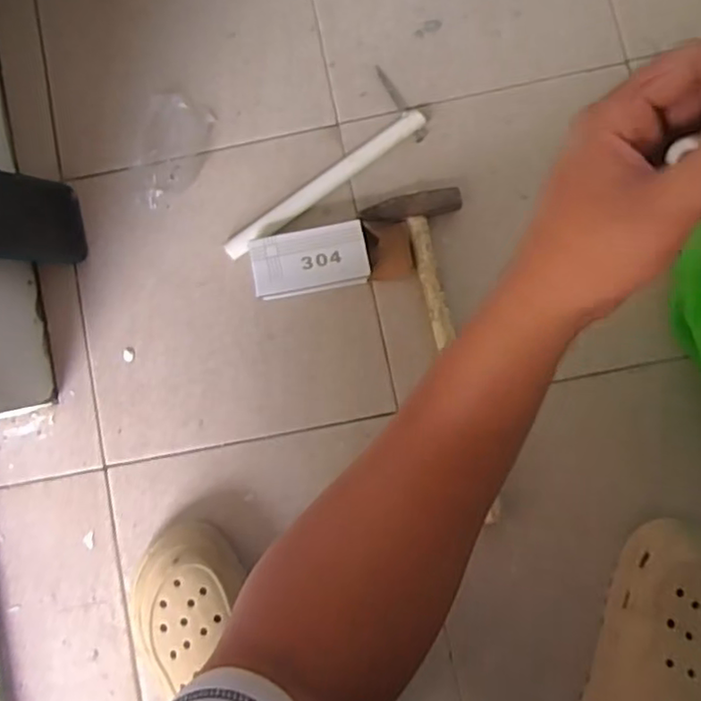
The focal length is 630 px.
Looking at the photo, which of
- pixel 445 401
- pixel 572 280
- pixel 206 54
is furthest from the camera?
pixel 206 54

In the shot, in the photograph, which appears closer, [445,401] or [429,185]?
[445,401]

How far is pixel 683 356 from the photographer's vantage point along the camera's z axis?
635 millimetres

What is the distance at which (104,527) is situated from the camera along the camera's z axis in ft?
2.069

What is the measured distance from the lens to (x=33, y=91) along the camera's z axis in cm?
61.7

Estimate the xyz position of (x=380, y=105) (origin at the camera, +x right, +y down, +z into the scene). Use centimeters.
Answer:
(3.0, -25.5, 62.9)

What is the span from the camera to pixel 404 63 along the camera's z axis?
24.72 inches

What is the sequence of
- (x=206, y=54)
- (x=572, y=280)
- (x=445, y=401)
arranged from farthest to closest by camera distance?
(x=206, y=54) → (x=445, y=401) → (x=572, y=280)

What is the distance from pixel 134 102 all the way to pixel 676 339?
0.583 metres

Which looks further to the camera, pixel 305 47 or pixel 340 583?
pixel 305 47

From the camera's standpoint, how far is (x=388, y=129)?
0.624m

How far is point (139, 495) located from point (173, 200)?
0.298 m

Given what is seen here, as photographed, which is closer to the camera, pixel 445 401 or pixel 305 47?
pixel 445 401

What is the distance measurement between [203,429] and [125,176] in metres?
0.272

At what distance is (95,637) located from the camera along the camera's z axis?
24.94 inches

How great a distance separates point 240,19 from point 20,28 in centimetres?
23.9

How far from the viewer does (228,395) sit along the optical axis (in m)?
0.633

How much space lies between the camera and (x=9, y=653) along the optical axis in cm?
61.7

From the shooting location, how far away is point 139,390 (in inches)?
24.83

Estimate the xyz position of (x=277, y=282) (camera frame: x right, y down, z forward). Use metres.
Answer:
(-0.070, -0.066, 0.583)

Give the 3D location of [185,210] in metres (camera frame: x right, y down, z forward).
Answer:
(-0.172, -0.145, 0.624)

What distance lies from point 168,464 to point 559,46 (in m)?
0.586

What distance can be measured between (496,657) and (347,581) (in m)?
0.387
